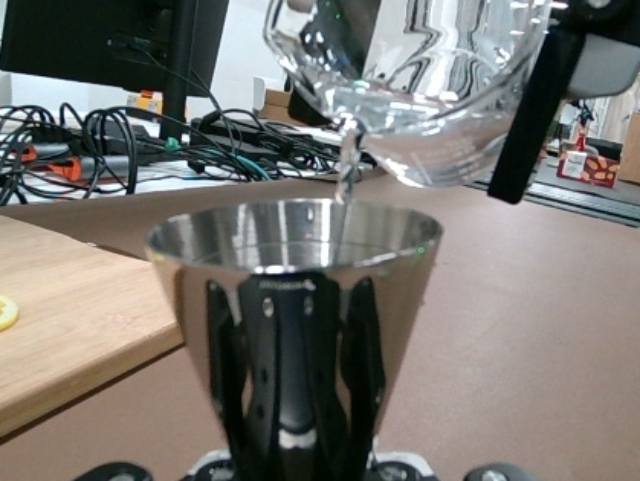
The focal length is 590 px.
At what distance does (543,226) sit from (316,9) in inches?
36.63

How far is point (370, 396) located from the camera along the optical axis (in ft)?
0.31

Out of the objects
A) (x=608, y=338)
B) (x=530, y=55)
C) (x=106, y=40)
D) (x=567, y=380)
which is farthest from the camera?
(x=106, y=40)

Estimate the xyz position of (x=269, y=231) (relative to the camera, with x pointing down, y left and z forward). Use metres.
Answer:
(-0.002, 0.011, 0.127)

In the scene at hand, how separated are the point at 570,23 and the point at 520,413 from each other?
9.86 inches

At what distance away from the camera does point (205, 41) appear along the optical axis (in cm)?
122.0

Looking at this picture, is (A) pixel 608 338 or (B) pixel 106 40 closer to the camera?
(A) pixel 608 338

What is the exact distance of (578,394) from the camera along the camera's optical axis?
38.1 cm

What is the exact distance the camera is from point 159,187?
0.80 meters

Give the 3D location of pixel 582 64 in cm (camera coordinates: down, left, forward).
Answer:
(-5.0, -7.4, 15.9)

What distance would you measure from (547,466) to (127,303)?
25.1cm

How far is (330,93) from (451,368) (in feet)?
0.90

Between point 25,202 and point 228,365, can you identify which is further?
point 25,202

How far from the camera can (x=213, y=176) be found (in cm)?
95.4

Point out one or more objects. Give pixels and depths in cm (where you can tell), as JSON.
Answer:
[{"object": "beaker", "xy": [413, 31]}, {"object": "cup", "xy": [295, 290], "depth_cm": 8.4}]

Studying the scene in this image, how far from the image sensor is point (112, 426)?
10.75 inches

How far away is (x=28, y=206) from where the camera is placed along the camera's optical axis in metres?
0.58

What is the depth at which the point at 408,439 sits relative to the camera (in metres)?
0.30
